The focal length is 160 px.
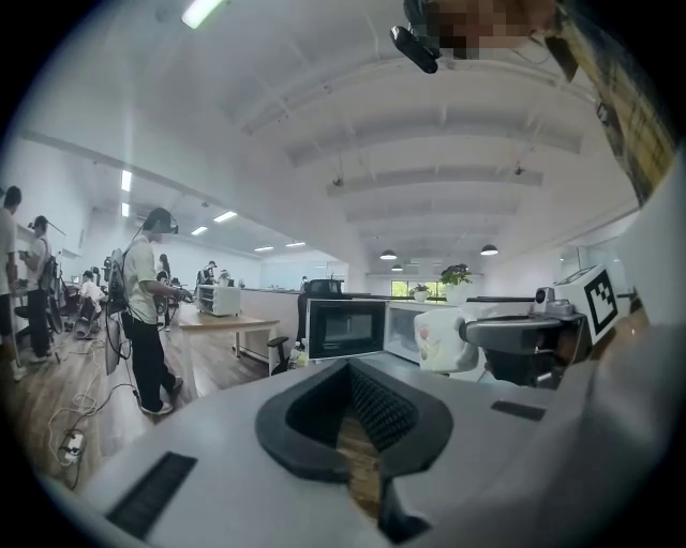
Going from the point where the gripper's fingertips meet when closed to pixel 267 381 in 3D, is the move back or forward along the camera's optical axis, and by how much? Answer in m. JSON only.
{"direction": "back", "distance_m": 0.038}

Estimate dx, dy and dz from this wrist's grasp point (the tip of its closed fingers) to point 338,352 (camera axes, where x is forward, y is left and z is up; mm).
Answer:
(536, 39, -274)

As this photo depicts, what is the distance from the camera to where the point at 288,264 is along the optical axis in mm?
5581

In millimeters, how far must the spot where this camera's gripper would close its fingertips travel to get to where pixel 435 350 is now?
136

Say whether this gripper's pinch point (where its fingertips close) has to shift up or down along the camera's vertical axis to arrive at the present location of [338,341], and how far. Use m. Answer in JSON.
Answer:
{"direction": "down", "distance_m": 0.227}

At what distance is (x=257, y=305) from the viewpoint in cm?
178.2

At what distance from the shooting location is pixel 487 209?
3.458 m

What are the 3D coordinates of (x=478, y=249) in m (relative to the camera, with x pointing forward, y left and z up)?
(5.079, -5.052, 0.984)

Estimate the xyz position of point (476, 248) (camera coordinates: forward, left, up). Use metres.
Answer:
(5.066, -4.929, 1.016)

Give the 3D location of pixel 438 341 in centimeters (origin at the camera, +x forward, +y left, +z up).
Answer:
(18.0, -11.8, -8.4)

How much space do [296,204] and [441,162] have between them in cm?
323.4

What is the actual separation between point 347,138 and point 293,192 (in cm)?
158.8

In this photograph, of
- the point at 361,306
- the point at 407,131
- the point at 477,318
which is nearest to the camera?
the point at 477,318

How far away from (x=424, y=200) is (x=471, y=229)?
2127 millimetres

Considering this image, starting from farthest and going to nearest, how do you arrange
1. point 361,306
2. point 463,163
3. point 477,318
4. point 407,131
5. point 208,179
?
1. point 463,163
2. point 407,131
3. point 208,179
4. point 361,306
5. point 477,318

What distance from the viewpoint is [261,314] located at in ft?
5.656

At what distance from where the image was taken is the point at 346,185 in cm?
373.4

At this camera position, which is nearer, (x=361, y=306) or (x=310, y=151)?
(x=361, y=306)

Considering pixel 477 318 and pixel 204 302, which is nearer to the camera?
pixel 477 318

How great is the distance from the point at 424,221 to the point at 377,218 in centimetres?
148.8

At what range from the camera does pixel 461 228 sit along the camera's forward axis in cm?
450.6

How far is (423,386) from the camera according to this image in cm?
6.5

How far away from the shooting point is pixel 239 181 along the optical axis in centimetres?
211.8

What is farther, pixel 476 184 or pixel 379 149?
pixel 476 184

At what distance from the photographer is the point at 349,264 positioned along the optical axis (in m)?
6.017

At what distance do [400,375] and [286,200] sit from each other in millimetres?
3695

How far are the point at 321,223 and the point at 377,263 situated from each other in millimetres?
3152
